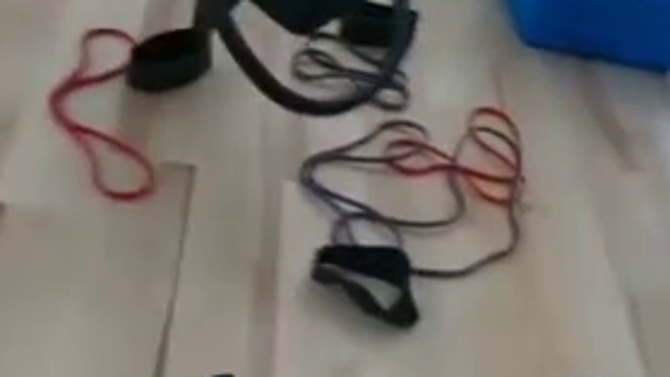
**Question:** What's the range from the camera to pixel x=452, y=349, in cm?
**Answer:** Pixel x=452, y=349 sits about 34.5 cm away.

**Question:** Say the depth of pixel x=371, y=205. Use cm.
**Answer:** About 40.3 cm.

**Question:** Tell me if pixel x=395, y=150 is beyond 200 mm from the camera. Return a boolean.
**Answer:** True

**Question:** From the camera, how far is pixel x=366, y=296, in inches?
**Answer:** 13.6 in, roughly.

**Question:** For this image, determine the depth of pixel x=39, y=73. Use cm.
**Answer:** 41.5 cm.

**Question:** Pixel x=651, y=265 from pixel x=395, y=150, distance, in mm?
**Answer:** The distance is about 154 mm.

